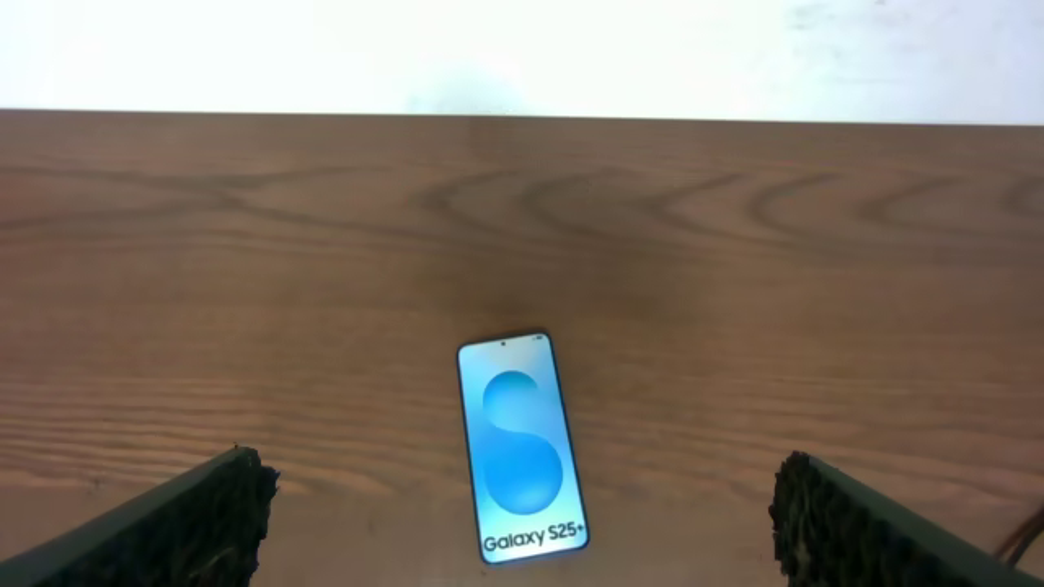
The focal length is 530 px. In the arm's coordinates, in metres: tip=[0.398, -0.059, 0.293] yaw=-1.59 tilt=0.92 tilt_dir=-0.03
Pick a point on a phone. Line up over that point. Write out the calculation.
Phone: pixel (530, 519)
Going straight down, the gripper lands at: (514, 535)
Gap right in the picture ≈ 0.011 m
Gap up in the picture ≈ 0.010 m
Picture right, in the arm's axes = (cos(yaw), sin(yaw)) = (cos(-1.59), sin(-1.59)) = (-0.019, -1.000)
Picture up, in the arm's axes = (-sin(yaw), cos(yaw)) = (1.000, -0.019)
Move = gap right × picture right + gap up × picture up = 0.011 × (-0.019, -1.000) + 0.010 × (1.000, -0.019) = (0.010, -0.011) m
New position = tip + move = (0.398, -0.059) + (0.010, -0.011) = (0.408, -0.070) m
Distance to move = √(0.010² + (-0.011)²) = 0.015 m
Lined up before the move (within 0.02 m)? 0.015 < 0.02, so yes
